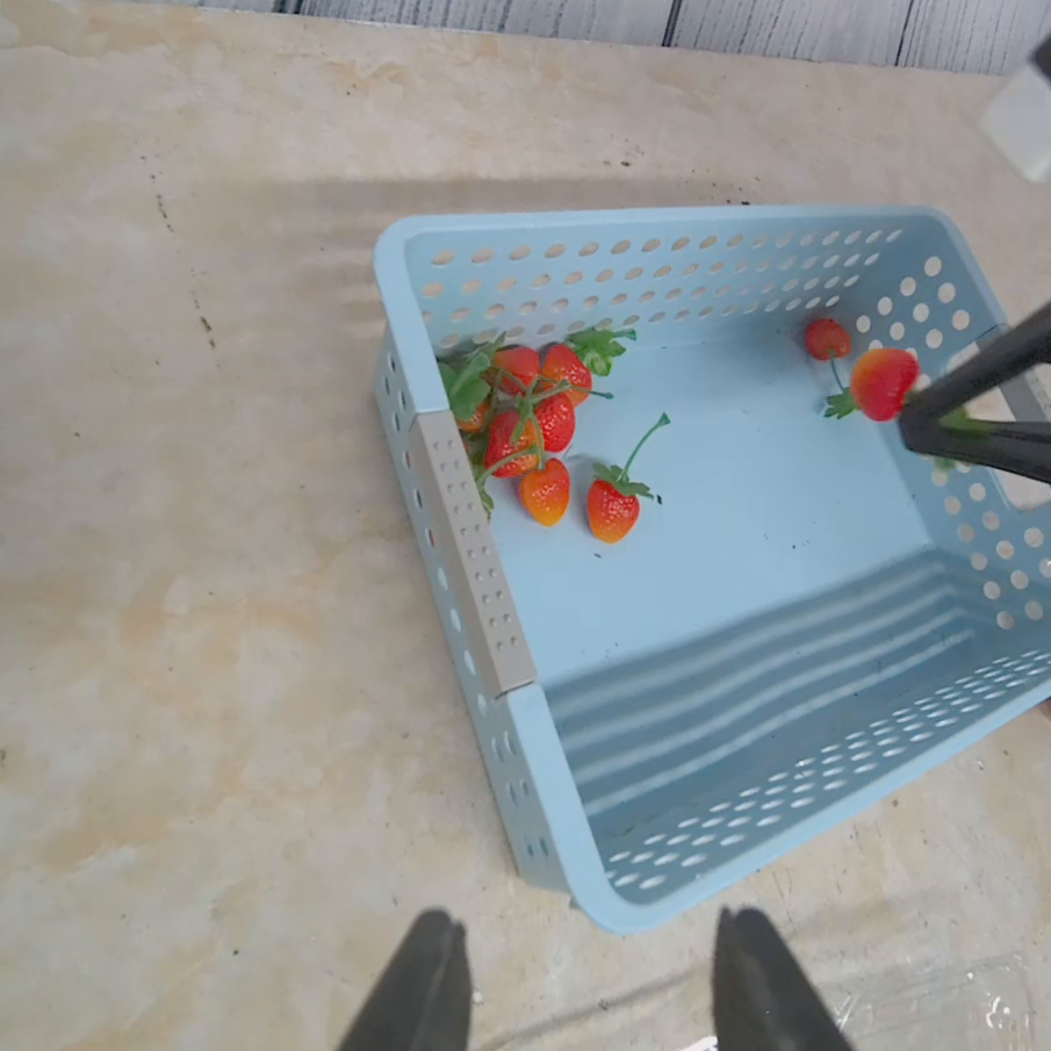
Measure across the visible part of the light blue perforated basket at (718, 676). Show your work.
Actual size: about 20.6 cm
Edges: (561, 214), (872, 803)
Apparent size = sqrt((872 - 561)^2 + (803 - 214)^2) = 666 px
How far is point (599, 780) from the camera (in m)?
0.29
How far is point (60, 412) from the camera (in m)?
0.26
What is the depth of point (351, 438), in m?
0.30
